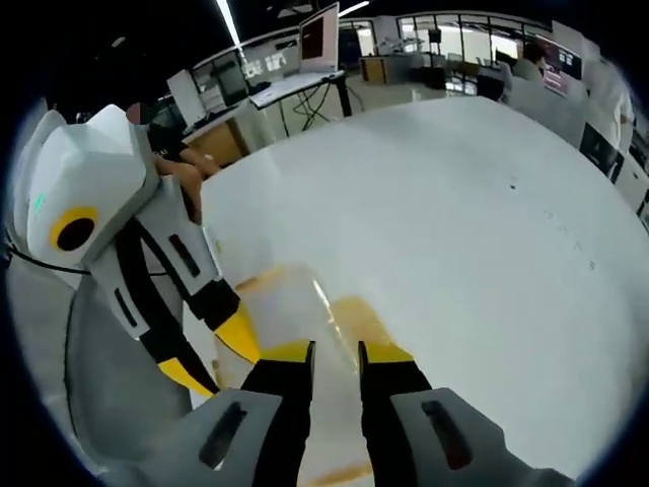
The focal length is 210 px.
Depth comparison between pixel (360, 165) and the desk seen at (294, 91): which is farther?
The more distant is the desk seen at (294, 91).
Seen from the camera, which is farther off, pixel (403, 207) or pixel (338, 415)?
Pixel (403, 207), I'd say.
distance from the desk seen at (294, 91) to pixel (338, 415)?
That's roughly 66.5cm.
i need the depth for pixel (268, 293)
The camera is 25.3cm from pixel (268, 293).
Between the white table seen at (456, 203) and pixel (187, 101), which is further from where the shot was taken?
Pixel (187, 101) is the farther one.
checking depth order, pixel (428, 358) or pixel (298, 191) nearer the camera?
Pixel (428, 358) is closer to the camera.
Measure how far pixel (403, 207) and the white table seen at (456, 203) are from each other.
It's about 8.5cm.
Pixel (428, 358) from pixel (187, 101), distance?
About 527.5cm, straight-line.
